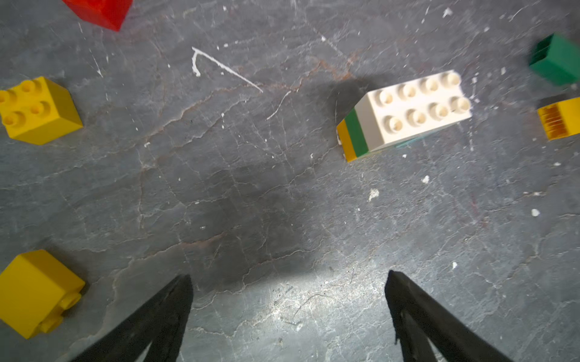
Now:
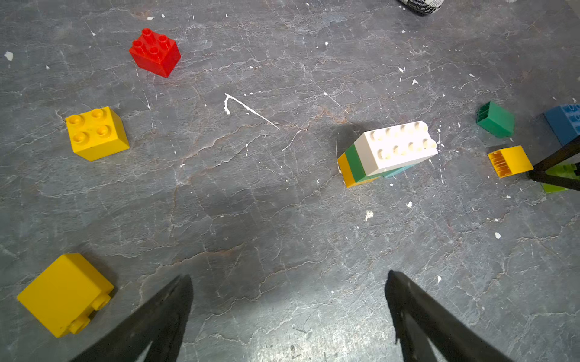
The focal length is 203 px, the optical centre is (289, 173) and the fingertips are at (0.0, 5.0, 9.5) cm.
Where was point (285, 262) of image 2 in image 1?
[271, 251]
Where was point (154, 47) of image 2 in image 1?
out of view
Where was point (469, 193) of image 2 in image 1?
[505, 161]
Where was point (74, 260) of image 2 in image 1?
[32, 259]
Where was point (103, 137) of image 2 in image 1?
[42, 117]
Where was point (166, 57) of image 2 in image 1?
[110, 3]
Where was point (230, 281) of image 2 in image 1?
[209, 274]
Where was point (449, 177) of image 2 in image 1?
[481, 143]
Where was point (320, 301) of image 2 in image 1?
[312, 292]
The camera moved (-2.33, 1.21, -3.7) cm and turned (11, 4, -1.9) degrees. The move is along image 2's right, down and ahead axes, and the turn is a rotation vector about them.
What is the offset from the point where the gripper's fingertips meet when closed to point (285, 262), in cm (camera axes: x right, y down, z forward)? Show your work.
Match in image 1: (271, 251)
Lens distortion: small
Without the rotation = (271, 251) rotated by (-11, -4, 1.9) degrees = (250, 300)
Parallax in y = 300 - 262 = 38 px
Pixels from centre = 300 - 173 = 127 px
Depth = (focal length * move down - pixels from centre * move ahead) / parallax = (203 * 1.21 - 127 * (-3.7)) / 38 = (245.63 - (-469.9)) / 38 = 715.53 / 38 = 18.8 cm
Right of the camera ≈ -0.4 cm
Down from the camera ≈ 7.7 cm
Offset = (right, down, depth) - fingertips = (-0.4, 7.7, 18.8) - (0.0, 5.0, 9.5) = (-0.4, 2.7, 9.3) cm
Between the fingers? no
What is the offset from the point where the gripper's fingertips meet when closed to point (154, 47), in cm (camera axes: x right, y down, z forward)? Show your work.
Match in image 1: out of view, so can't triangulate
Estimated depth ≈ 19.7 cm
Right of the camera ≈ -13.2 cm
Down from the camera ≈ -11.5 cm
Offset = (right, down, depth) - fingertips = (-13.2, -11.5, 19.7) - (0.0, 5.0, 9.5) = (-13.2, -16.5, 10.2) cm
Between the fingers? no
